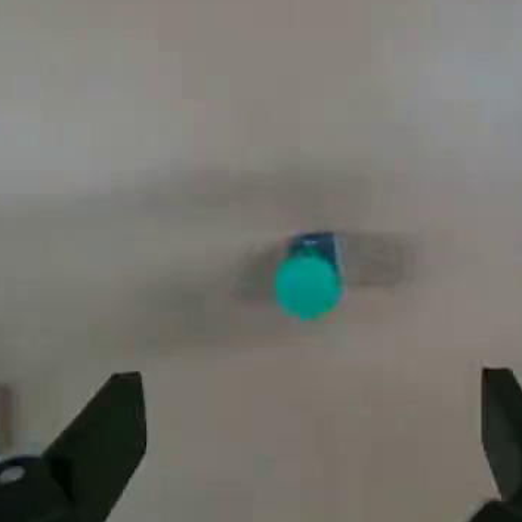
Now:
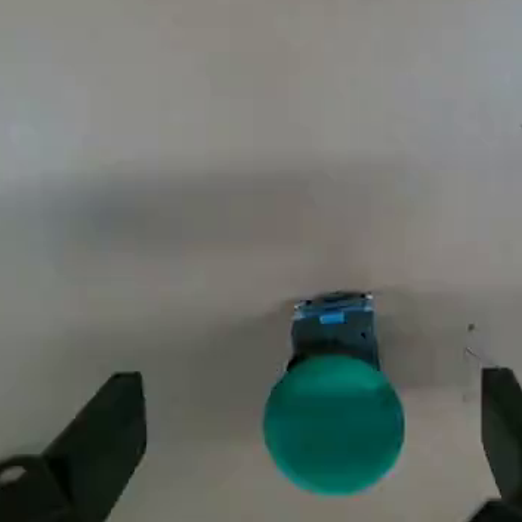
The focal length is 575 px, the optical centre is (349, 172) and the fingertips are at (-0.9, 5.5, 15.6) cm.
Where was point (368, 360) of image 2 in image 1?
[329, 261]
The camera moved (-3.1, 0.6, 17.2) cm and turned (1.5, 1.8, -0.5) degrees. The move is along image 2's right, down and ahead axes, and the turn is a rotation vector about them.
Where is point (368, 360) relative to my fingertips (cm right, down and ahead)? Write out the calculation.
Match in image 1: (329, 261)
Lens distortion: small
With the camera's turn undone = (329, 261) rotated by (-1.5, -1.8, 0.5) degrees = (310, 276)
Parallax in y = 276 - 360 = -84 px
Pixels from centre = 276 - 172 = 104 px
Depth = (focal length * move down - pixels from centre * move ahead) / parallax = (575 * 0.6 - 104 * 17.2) / (-84) = (345 - 1788.8) / (-84) = -1443.8 / (-84) = 17.2 cm
Right of the camera = (x - centre x) * depth / focal length = (368 - 349) * 17.2 / 575 = 0.6 cm
Down from the camera = (y - centre y) * depth / focal length = (360 - 172) * 17.2 / 575 = 5.6 cm
From the fingertips = (right, down, depth) - fingertips = (0.6, 5.6, 17.2) - (-0.9, 5.5, 15.6) = (1.5, 0.1, 1.6) cm
Between the fingers? no
